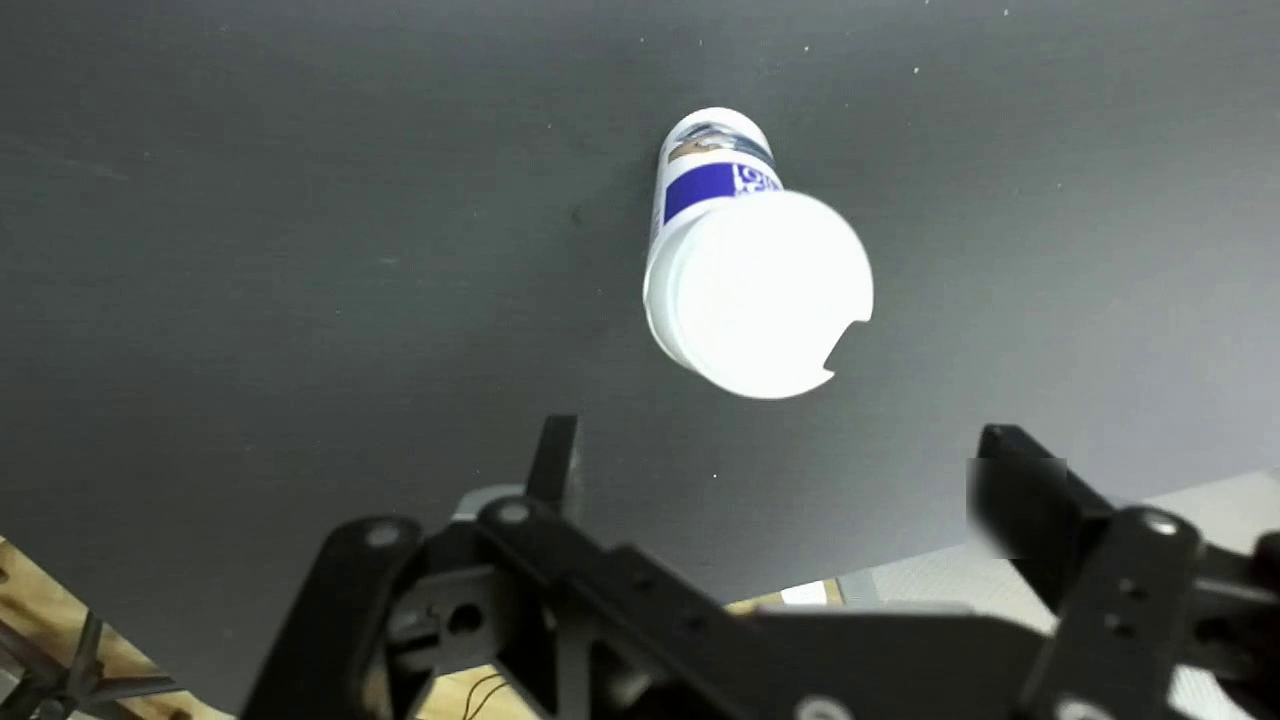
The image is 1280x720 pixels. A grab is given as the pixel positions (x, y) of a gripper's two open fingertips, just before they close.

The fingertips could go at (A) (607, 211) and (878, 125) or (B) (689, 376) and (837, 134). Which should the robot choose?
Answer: B

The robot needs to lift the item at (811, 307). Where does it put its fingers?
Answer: [[633, 304], [898, 238]]

